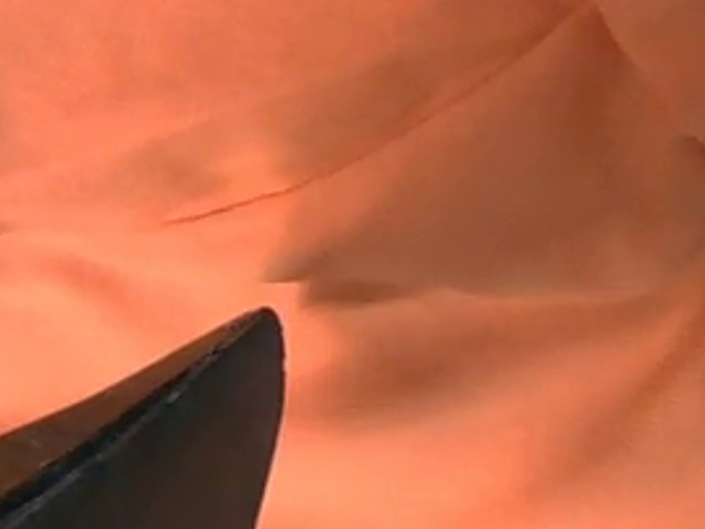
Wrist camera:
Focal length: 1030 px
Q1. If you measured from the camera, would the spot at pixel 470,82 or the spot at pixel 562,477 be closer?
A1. The spot at pixel 470,82.

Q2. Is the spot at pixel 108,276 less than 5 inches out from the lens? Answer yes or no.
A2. No.

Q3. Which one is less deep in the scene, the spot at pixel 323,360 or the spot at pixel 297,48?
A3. The spot at pixel 297,48.

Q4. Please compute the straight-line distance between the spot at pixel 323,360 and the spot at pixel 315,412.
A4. 0.4 inches.

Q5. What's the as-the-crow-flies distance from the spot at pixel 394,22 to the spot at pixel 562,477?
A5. 3.0 inches.

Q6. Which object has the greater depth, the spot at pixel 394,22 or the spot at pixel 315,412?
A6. The spot at pixel 315,412.

